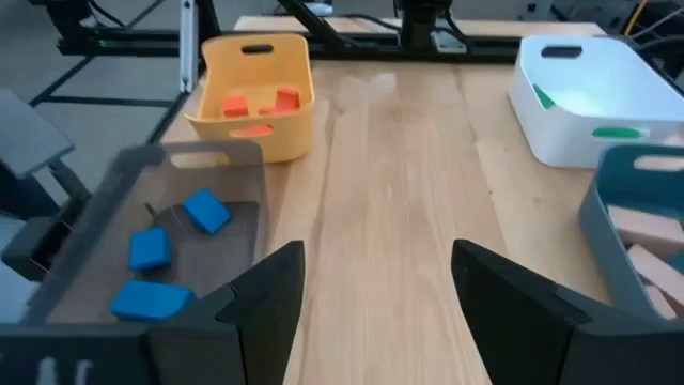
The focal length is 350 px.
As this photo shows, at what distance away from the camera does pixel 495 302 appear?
79 millimetres

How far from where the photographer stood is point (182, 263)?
330mm

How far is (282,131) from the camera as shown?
0.38m

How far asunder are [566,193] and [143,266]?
44.1 cm

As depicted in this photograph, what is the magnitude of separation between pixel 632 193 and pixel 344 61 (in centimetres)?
43.6

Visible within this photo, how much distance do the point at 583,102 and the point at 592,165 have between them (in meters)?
0.15

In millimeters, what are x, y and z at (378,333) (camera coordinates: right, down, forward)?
(30, 116, 285)

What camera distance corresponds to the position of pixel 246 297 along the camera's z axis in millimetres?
67

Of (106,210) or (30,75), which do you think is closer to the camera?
(106,210)

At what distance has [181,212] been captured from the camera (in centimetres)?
37.1

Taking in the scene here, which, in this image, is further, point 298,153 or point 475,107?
point 475,107

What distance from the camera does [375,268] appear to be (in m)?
0.33

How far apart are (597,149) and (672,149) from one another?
0.07 metres

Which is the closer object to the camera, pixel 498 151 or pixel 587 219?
pixel 587 219

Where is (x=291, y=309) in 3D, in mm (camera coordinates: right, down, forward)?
(-13, 30, 88)

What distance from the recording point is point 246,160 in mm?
343

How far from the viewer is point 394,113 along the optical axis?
0.48 metres

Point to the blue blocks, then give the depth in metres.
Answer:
[160,255], 0.310 metres
